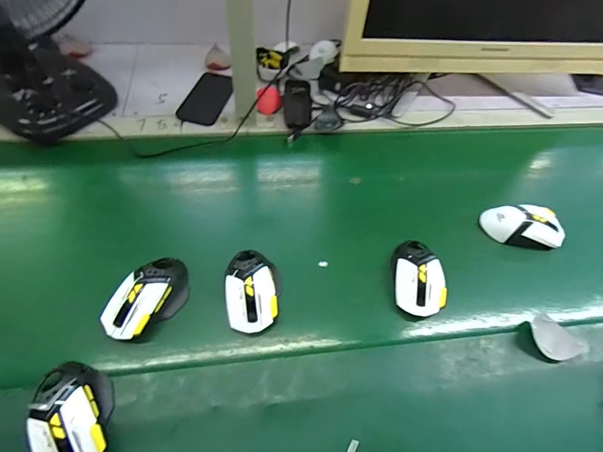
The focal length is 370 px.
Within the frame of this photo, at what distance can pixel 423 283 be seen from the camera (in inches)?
19.25

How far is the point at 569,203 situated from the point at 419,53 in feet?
1.844

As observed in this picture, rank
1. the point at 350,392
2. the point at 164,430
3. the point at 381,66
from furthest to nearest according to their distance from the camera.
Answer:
1. the point at 381,66
2. the point at 350,392
3. the point at 164,430

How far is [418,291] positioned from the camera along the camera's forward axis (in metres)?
0.486

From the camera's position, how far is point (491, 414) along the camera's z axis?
1.367 ft

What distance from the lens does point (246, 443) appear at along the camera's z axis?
0.391m

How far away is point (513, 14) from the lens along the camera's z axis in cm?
71.1

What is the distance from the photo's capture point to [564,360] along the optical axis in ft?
1.531

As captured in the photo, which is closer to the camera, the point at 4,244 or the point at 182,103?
the point at 4,244

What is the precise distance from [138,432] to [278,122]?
52.1cm

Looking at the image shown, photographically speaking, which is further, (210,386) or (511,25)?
(511,25)

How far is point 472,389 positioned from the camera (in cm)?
43.4

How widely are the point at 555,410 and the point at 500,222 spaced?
0.850 feet

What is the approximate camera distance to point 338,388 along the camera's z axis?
43.0cm

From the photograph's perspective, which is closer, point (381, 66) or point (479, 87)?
point (381, 66)

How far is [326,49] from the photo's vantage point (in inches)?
30.09

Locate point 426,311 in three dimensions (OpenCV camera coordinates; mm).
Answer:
(164, 113, 481)

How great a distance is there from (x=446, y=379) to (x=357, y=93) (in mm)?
520

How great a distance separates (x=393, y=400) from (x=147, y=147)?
0.511m

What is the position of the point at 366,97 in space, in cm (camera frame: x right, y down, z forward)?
(12.5, -25.0, 70.7)

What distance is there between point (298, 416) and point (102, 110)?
579 mm

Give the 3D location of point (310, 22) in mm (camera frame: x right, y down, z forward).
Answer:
(19, -442, 793)

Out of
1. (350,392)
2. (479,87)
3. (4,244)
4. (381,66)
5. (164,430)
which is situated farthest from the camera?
(479,87)
